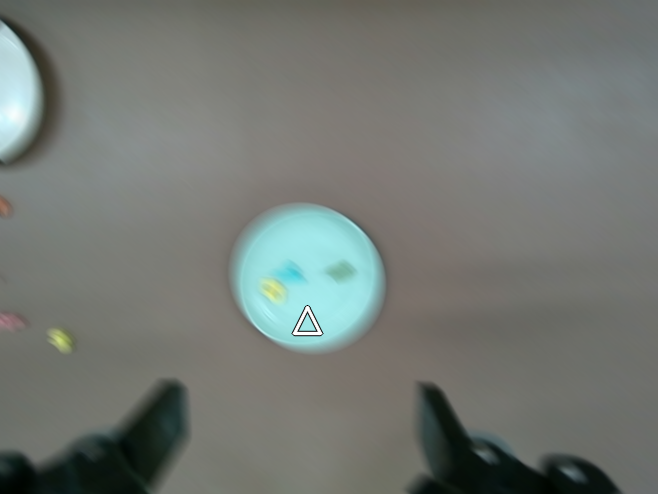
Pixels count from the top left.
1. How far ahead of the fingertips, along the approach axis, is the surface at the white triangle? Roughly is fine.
16in
